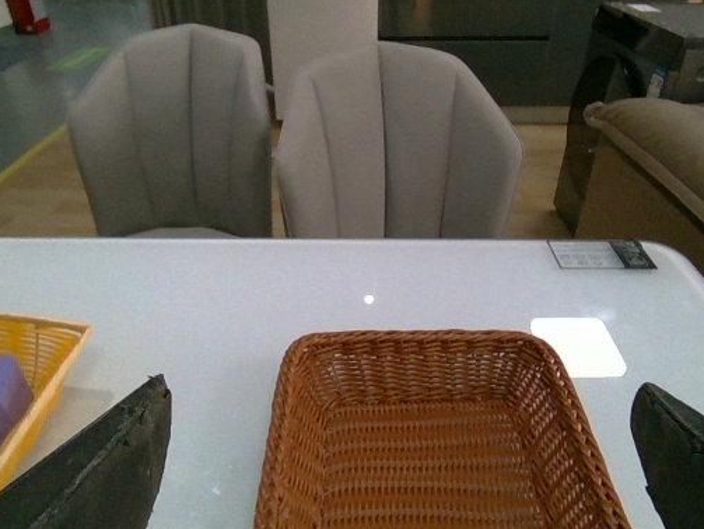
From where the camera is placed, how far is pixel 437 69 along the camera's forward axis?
1.020 m

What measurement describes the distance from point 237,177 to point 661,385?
0.943 meters

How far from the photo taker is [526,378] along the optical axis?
0.517 metres

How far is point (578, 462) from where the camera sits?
0.416m

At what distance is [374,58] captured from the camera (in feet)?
3.389

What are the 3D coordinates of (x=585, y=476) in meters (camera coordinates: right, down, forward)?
(0.171, 0.155, 0.402)

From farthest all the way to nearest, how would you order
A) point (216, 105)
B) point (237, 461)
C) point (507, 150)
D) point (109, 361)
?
point (216, 105), point (507, 150), point (109, 361), point (237, 461)

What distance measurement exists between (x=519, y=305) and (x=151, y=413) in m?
0.665

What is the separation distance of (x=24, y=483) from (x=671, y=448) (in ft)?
0.310

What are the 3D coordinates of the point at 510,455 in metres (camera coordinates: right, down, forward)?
(0.138, 0.167, 0.481)

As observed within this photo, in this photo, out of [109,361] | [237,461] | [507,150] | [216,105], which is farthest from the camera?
[216,105]

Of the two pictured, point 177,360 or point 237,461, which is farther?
point 177,360

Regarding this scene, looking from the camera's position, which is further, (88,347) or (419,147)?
(419,147)

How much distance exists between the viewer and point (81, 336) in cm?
53.8

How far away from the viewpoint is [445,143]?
1.030 metres

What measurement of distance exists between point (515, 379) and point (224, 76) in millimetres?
927

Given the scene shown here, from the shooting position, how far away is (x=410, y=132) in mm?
1036

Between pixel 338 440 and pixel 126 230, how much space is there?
1058 millimetres

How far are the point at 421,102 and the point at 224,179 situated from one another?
0.501 meters

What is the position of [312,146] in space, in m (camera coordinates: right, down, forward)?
(-0.072, -0.216, 1.023)

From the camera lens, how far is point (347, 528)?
42.6cm

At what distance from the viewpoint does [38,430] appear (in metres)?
0.494

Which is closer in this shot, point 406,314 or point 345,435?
point 345,435
